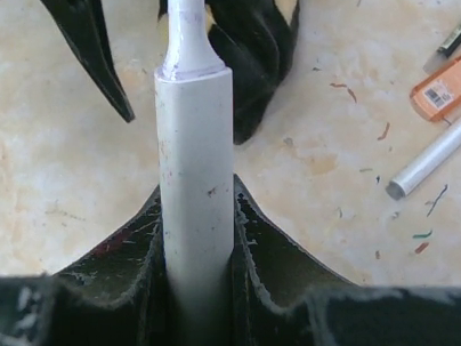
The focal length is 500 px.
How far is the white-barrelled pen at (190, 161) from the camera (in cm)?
8.9
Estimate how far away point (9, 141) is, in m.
0.385
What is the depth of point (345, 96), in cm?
34.9
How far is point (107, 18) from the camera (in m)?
0.402
